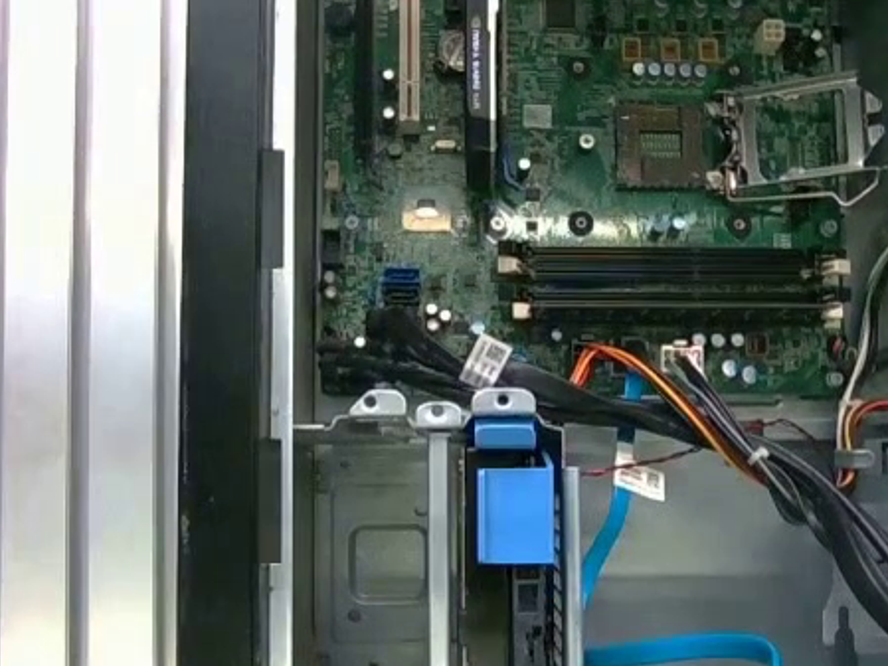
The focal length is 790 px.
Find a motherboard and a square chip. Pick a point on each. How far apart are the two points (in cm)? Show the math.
Motherboard: at (586, 123), depth ≈ 36.8 cm
Square chip: at (657, 137), depth ≈ 36.9 cm
Difference across the image ≈ 3.4 cm
Depth difference = 36.9 - 36.8 = 0.1 cm
Total distance = sqrt(difference across the image^2 + depth difference^2) = sqrt(3.4^2 + 0.1^2) = 3.4 cm
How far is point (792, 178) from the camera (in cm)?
35.5
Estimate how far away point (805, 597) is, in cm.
37.8
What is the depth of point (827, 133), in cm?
37.2
